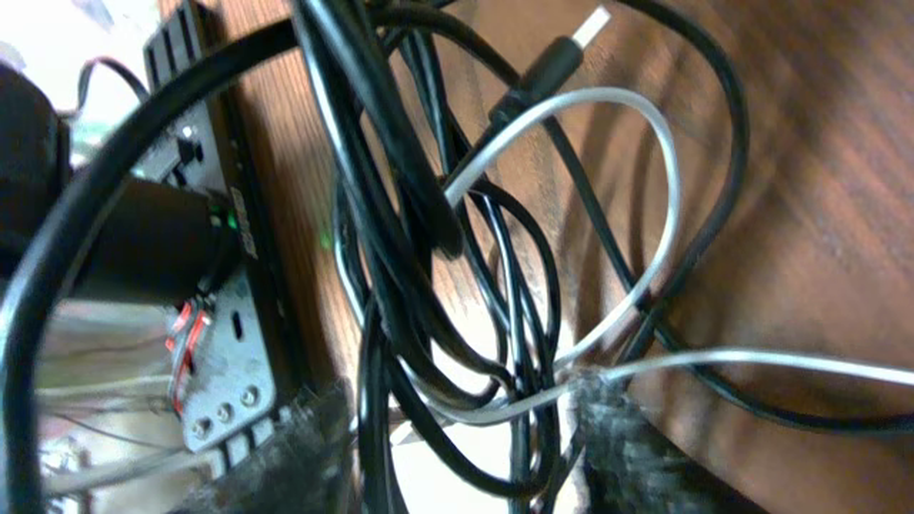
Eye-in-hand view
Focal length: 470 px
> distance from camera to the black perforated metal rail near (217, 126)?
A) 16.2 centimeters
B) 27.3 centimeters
B)
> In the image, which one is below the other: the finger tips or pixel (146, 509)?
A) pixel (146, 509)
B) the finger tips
A)
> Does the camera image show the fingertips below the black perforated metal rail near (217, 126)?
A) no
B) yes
B)
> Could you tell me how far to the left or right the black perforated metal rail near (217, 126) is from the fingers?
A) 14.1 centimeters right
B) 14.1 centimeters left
B)
